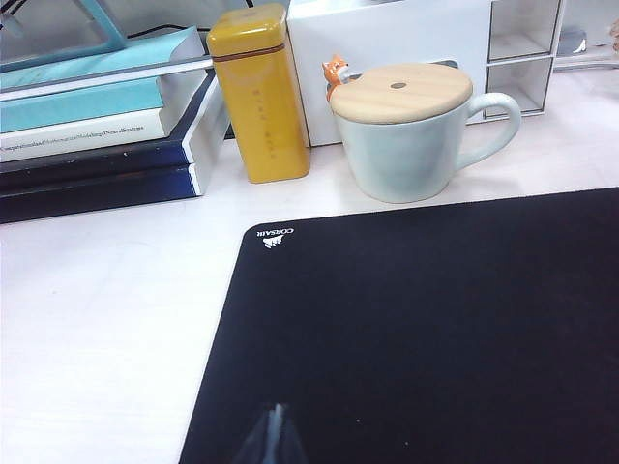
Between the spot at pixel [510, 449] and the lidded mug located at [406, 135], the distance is 18.8 centimetres.
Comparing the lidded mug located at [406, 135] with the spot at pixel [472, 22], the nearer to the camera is the lidded mug located at [406, 135].
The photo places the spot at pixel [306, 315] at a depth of 26.5 centimetres.
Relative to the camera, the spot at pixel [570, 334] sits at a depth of 22.4 centimetres.
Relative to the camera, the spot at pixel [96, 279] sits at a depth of 33.7 centimetres.
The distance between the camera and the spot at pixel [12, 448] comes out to 23.4 centimetres.
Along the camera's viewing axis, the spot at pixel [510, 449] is 18.7 centimetres out.
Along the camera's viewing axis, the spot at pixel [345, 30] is 36.9 centimetres out.
